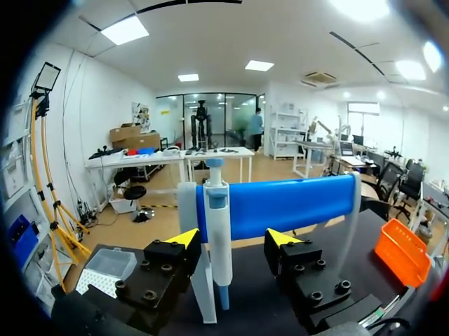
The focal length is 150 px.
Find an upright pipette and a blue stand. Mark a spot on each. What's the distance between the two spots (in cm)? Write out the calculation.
Upright pipette: pixel (216, 234), depth ≈ 13.3 cm
Blue stand: pixel (295, 203), depth ≈ 17.6 cm
Difference across the image ≈ 9.7 cm
Depth difference = 17.6 - 13.3 = 4.3 cm
Distance = √(difference across the image² + depth difference²) = √(9.7² + 4.3²) = 10.6 cm
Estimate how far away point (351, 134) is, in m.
2.374
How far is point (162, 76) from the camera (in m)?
3.336
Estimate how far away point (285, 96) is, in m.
4.126
